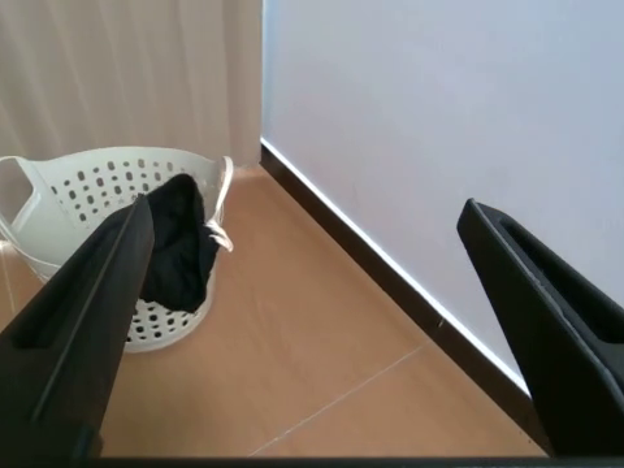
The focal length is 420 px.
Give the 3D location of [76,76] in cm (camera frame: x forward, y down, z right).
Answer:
(95.4, -37.3, -55.5)

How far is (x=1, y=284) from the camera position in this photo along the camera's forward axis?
102.5cm

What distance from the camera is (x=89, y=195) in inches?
37.16

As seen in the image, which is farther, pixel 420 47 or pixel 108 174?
pixel 108 174

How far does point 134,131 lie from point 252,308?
0.586 meters

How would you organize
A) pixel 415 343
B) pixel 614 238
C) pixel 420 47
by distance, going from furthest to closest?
pixel 415 343, pixel 420 47, pixel 614 238

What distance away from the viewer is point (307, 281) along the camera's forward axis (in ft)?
3.699

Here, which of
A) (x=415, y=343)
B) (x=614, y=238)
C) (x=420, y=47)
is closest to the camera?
(x=614, y=238)

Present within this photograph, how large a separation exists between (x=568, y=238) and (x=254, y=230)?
2.628 feet

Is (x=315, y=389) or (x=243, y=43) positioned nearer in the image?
(x=315, y=389)

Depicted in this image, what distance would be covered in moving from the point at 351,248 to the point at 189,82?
25.14 inches

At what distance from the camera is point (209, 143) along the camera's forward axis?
1.310 meters

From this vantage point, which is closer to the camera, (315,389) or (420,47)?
(420,47)

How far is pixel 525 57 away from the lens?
2.105 feet

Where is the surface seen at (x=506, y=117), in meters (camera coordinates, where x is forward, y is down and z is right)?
(0.698, -0.185, 0.307)

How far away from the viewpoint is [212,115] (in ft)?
4.101

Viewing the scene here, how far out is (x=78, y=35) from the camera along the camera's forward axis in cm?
90.7

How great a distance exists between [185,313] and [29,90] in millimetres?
608

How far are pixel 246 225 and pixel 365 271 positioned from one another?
14.81 inches

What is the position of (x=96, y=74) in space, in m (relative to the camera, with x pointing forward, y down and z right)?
(0.982, -0.385, -0.519)

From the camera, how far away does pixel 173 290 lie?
66.5 cm

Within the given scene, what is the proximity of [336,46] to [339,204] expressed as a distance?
0.402 metres

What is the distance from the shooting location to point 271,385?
2.974 feet
